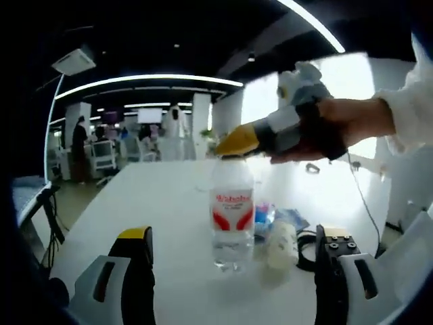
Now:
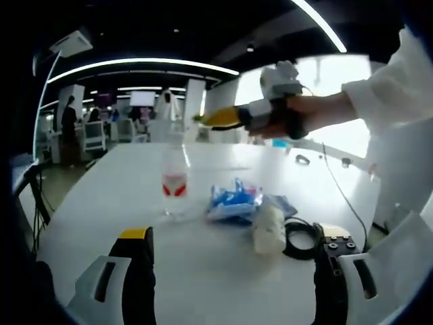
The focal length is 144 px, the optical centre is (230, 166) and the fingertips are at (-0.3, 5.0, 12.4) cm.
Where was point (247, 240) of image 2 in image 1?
[260, 257]
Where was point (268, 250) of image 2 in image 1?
[281, 265]
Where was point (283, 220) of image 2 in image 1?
[295, 235]
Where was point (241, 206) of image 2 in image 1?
[254, 224]
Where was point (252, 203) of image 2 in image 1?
[265, 221]
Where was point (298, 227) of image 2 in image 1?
[310, 239]
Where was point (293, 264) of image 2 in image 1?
[305, 276]
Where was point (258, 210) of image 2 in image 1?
[271, 228]
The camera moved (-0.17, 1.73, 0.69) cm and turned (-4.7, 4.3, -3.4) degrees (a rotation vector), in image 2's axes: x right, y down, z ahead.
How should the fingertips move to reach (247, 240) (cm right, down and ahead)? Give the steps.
In image 1: (260, 257)
Lens distortion: too large to triangulate
Estimated depth ≈ 25.1 cm
Right of the camera ≈ 3.3 cm
Down from the camera ≈ 14.4 cm
From the fingertips = (right, down, depth) − fingertips = (3.3, 14.4, 25.1) − (-0.3, 5.0, 12.4) = (3.6, 9.4, 12.7) cm
Between the fingers? no
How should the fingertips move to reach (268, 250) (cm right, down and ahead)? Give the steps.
In image 1: (281, 265)
Lens distortion: too large to triangulate
Estimated depth ≈ 19.9 cm
Right of the camera ≈ 6.2 cm
Down from the camera ≈ 13.6 cm
From the fingertips = (right, down, depth) − fingertips = (6.2, 13.6, 19.9) − (-0.3, 5.0, 12.4) = (6.5, 8.6, 7.5) cm
Between the fingers? no
